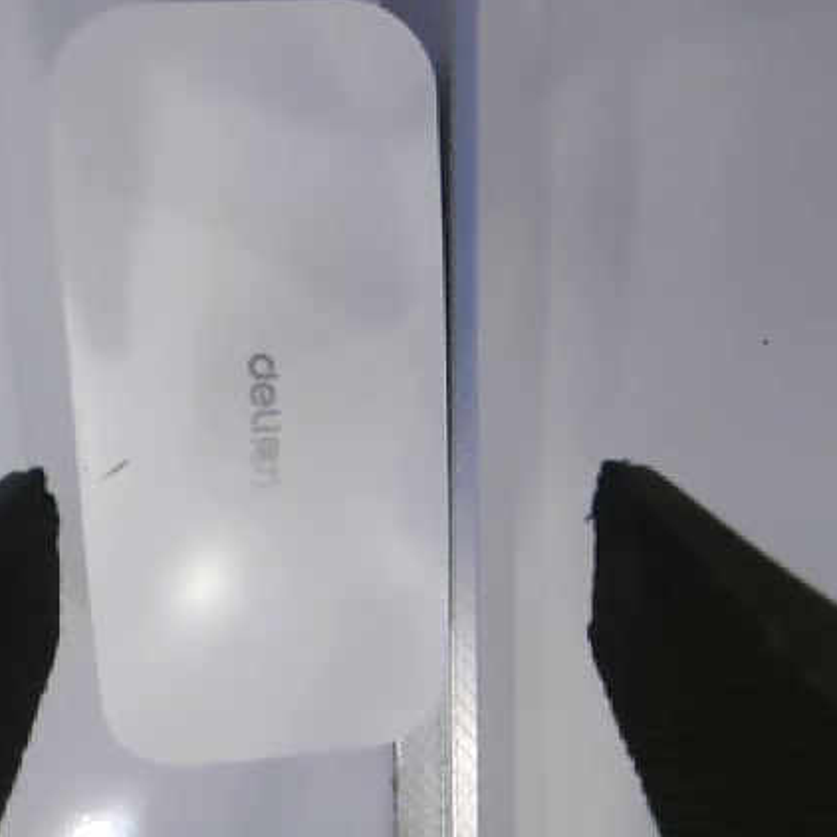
Report the distance the eraser at (250, 381) lies ahead of the fingertips along the gripper's heading. Reply in plain English.
Around 3.8 cm forward.

sideways and vertical correction to aim the gripper at the eraser at (250, 381)? Reply in plain English.
Correction is 1.1 cm to the left and 0.1 cm up.

